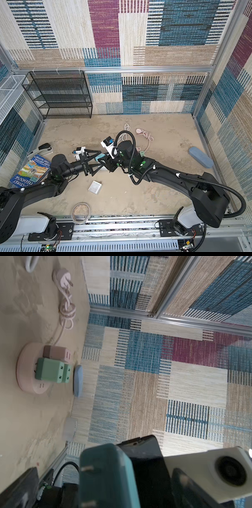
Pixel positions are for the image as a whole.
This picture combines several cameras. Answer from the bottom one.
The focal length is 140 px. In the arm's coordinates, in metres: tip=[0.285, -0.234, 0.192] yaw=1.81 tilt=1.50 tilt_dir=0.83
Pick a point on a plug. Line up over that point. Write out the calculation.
Plug: at (105, 476)
Where the gripper would land: (103, 459)
Error right in the image ≈ -0.002 m
Error up in the image ≈ 0.016 m, after correcting for the viewing angle (in raw pixels, the point is below the landing spot)
Image right, in the arm's axes = (cos(yaw), sin(yaw)) = (cos(1.81), sin(1.81)) = (-0.237, 0.972)
Image up, in the arm's axes = (-sin(yaw), cos(yaw)) = (-0.972, -0.237)
Move = error right × image right + error up × image up = -0.002 × (-0.237, 0.972) + 0.016 × (-0.972, -0.237) = (-0.015, -0.006) m
New position = tip + move = (0.285, -0.234) + (-0.015, -0.006) = (0.270, -0.240) m
Distance to move = √((-0.015)² + (-0.006)²) = 0.016 m
Lined up already (within 0.02 m)? 0.016 < 0.02, so yes
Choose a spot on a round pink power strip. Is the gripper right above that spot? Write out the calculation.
Round pink power strip: at (34, 370)
Where the gripper would land: (103, 459)
Error right in the image ≈ 0.070 m, after correcting for the viewing angle (in raw pixels, the point is left of the landing spot)
Error up in the image ≈ -0.163 m, after correcting for the viewing angle (in raw pixels, the point is above the landing spot)
Image right, in the arm's axes = (cos(yaw), sin(yaw)) = (cos(1.81), sin(1.81)) = (-0.237, 0.972)
Image up, in the arm's axes = (-sin(yaw), cos(yaw)) = (-0.972, -0.237)
Move = error right × image right + error up × image up = 0.070 × (-0.237, 0.972) + (-0.163) × (-0.972, -0.237) = (0.142, 0.107) m
New position = tip + move = (0.285, -0.234) + (0.142, 0.107) = (0.427, -0.127) m
Distance to move = √(0.142² + 0.107²) = 0.178 m
Lined up (within 0.02 m)? 0.178 ≥ 0.02, so no
